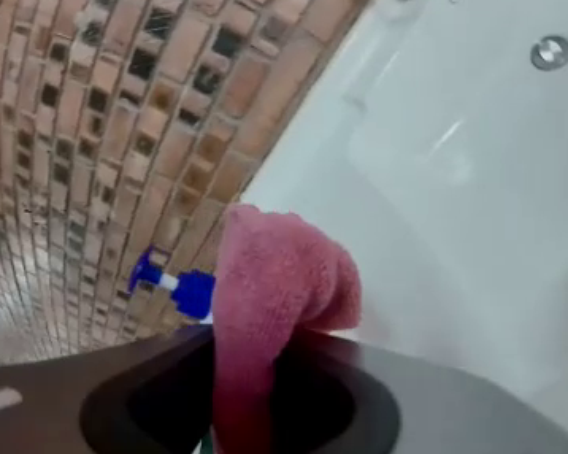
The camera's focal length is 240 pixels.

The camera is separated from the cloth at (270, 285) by 81mm.
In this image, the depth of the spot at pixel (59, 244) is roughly 522mm.
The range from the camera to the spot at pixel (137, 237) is 538mm.
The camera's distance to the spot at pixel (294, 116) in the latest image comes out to 418mm.
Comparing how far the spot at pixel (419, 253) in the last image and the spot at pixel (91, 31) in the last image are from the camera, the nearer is the spot at pixel (419, 253) in the last image.
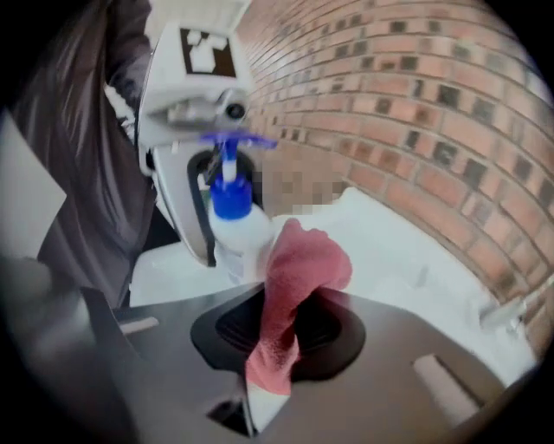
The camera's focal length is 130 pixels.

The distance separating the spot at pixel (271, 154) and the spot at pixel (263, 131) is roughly 179mm.
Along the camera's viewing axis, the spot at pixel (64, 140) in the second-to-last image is 365mm out.
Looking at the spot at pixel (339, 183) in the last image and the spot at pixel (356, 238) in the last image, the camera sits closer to the spot at pixel (356, 238) in the last image.
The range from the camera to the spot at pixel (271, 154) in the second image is 719mm.
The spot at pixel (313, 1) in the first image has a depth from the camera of 304mm.
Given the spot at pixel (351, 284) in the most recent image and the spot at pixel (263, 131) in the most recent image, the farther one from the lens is the spot at pixel (263, 131) in the most recent image.
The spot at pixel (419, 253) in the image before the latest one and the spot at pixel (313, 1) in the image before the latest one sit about 407mm from each other.
